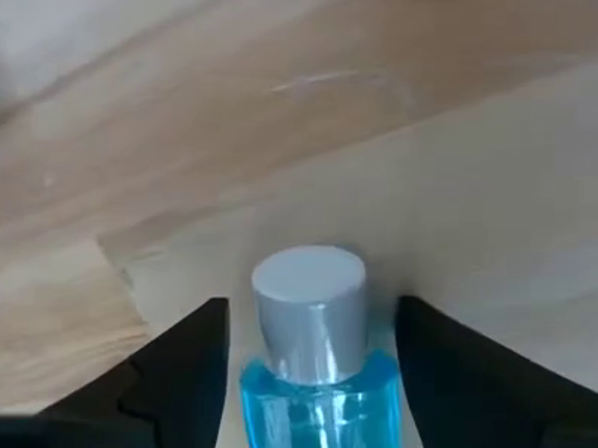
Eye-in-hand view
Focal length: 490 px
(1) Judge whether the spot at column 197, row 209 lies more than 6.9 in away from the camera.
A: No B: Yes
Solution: A
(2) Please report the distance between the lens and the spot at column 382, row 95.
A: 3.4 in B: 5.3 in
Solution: A
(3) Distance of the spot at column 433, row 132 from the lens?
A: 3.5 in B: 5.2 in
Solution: A
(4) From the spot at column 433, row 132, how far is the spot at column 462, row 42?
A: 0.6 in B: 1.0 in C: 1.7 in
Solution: A
